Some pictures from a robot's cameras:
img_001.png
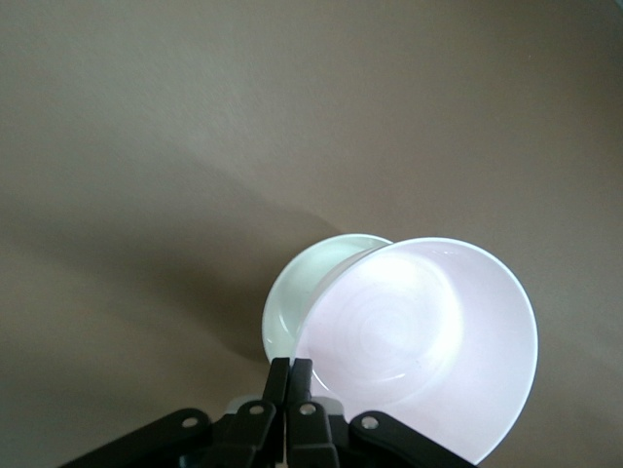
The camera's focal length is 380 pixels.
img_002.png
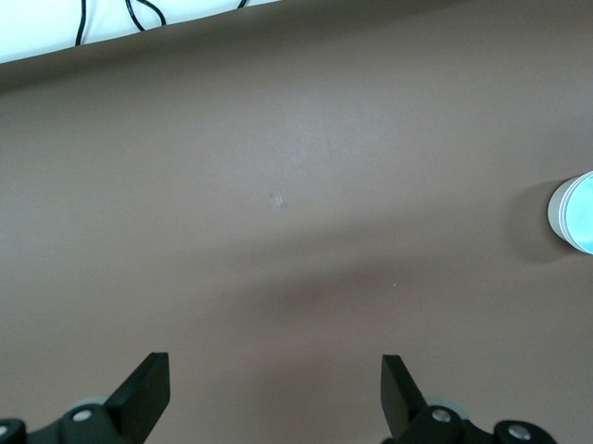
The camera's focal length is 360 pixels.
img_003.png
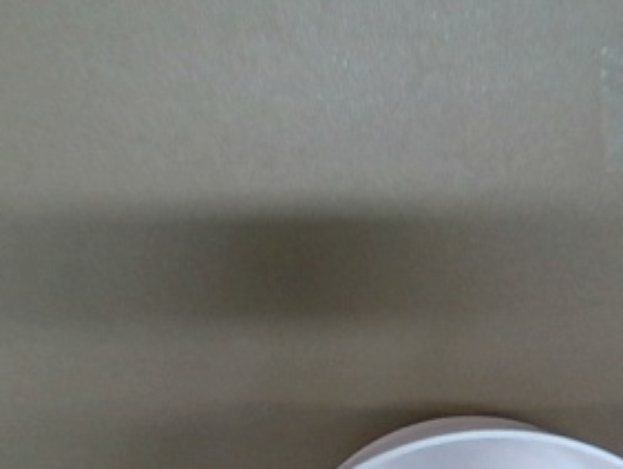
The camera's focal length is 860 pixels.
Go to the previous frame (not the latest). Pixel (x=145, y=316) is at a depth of twenty-three inches.
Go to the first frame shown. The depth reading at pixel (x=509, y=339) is seven inches.
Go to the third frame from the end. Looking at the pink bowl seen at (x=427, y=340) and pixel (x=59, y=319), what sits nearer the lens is the pink bowl seen at (x=427, y=340).
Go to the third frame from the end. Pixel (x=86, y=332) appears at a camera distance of ten inches.
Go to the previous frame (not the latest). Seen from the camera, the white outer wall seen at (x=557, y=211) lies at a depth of twenty inches.
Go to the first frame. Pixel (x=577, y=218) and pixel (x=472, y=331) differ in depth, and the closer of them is pixel (x=472, y=331).
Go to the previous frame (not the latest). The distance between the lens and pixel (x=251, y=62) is twenty-one inches.
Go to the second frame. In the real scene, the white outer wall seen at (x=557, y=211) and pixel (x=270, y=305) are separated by seventeen inches, point to point.
